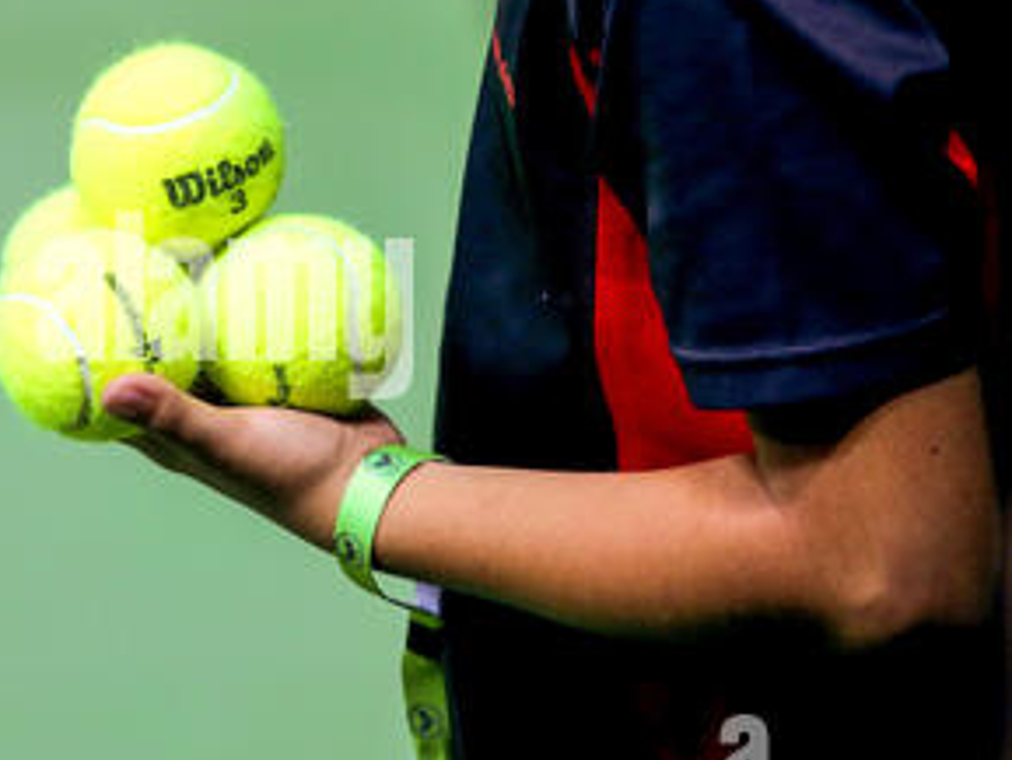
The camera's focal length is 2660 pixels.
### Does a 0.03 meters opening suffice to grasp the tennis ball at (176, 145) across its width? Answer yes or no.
No

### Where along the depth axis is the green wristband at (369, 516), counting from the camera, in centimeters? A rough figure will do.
~77 centimeters

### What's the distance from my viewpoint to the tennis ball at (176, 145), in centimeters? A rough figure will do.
~86 centimeters

